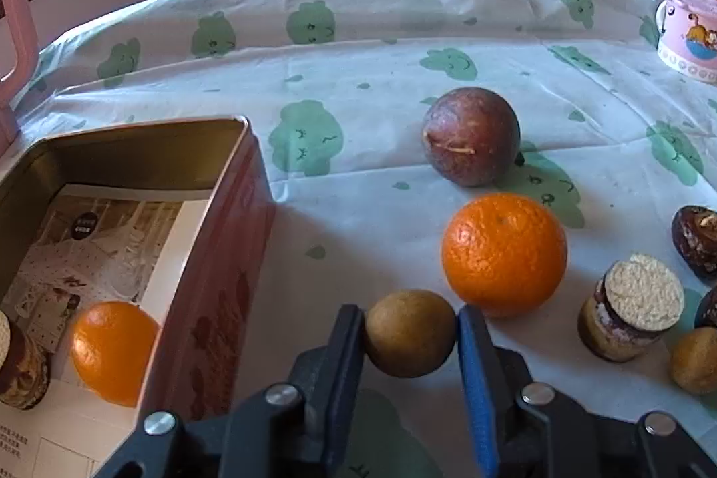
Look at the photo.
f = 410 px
> Set the gripper width for the round brown fruit seen at [471, 132]: how wide is it? Give it in cm.
4.5
> Give the depth of the round brown fruit seen at [471, 132] relative to the camera. Give it in cm.
17.4
> What is the depth value of the pink cartoon cup seen at [697, 27]? Give it in cm.
31.2
